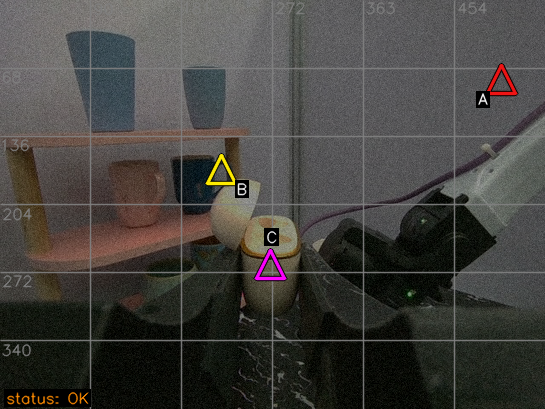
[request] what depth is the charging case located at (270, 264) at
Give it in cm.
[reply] Close to 11.5 cm.
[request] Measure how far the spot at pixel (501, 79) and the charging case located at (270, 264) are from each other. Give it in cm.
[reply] It's about 78.4 cm.
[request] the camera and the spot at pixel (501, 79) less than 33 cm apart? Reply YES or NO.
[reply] NO
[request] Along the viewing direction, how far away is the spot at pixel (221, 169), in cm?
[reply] It's 77.2 cm away.
